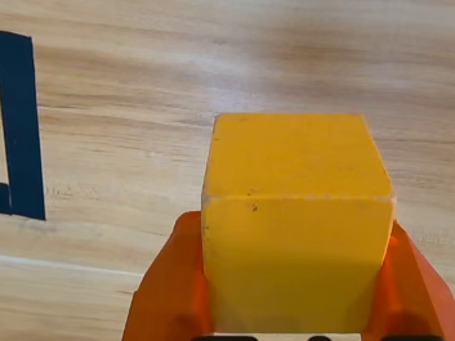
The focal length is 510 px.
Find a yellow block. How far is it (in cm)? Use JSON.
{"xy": [298, 194], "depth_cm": 10.2}
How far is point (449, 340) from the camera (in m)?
0.093
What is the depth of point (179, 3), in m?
0.235
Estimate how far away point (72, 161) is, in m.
0.273
